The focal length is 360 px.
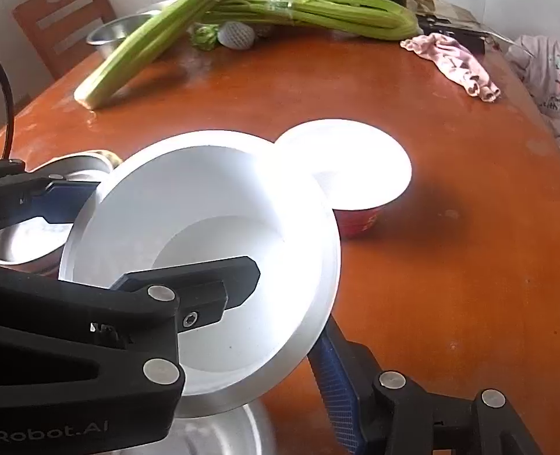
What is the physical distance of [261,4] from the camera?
51.2 centimetres

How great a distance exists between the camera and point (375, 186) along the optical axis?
29.9cm

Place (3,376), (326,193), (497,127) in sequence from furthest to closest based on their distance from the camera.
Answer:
(497,127), (326,193), (3,376)

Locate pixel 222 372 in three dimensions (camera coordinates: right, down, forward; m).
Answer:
(-0.021, 0.057, 0.132)

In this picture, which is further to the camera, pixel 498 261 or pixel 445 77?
pixel 445 77

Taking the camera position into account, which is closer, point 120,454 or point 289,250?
point 289,250

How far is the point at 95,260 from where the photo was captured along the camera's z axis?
0.132 m

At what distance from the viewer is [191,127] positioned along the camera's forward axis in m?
0.400

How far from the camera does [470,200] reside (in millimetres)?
313

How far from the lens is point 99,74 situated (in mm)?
418

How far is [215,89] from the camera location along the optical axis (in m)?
0.459

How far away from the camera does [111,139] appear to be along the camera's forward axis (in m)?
0.393

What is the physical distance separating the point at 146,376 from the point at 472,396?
0.746 ft

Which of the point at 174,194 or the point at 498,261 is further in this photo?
the point at 498,261

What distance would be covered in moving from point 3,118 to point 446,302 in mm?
1421

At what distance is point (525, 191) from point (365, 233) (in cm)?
20.4

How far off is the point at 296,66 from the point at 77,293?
500 millimetres

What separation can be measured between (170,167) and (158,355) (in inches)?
3.71

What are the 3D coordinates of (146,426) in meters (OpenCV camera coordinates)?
(-0.024, 0.038, 0.057)

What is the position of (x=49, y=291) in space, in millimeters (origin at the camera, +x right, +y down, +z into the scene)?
(-50, 15, 66)

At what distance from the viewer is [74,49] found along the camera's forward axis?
0.986 m

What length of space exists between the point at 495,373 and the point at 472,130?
11.75 inches

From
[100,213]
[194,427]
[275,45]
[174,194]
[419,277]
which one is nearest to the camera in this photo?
[100,213]
